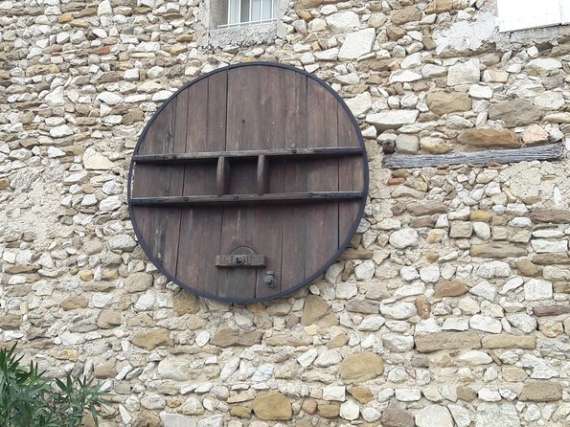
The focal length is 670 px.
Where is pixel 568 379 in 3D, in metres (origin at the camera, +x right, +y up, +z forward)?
(1.34, -0.79, 3.16)

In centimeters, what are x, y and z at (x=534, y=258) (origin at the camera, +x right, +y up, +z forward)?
(125, -23, 335)

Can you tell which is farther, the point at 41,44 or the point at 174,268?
the point at 41,44

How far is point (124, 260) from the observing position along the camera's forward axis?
12.8ft

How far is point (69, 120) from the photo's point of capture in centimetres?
423

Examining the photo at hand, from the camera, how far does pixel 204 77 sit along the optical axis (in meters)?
3.93

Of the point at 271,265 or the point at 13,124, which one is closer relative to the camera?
the point at 271,265

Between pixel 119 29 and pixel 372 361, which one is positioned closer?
pixel 372 361

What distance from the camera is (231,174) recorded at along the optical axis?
375cm

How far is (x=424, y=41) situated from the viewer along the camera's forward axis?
3.77 m

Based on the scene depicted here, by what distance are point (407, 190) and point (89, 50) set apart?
225 cm

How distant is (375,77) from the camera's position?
3.80 m

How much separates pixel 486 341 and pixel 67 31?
10.6ft

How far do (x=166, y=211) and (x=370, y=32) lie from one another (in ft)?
5.14

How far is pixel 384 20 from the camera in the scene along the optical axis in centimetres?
387

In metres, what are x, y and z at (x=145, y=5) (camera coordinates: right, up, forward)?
(-0.90, 1.34, 4.28)

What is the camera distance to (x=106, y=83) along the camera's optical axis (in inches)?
166

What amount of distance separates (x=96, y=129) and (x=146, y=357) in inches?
57.8

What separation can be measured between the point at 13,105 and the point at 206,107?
1409 millimetres

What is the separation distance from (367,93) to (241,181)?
0.87 m

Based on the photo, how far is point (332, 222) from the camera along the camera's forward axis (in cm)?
351
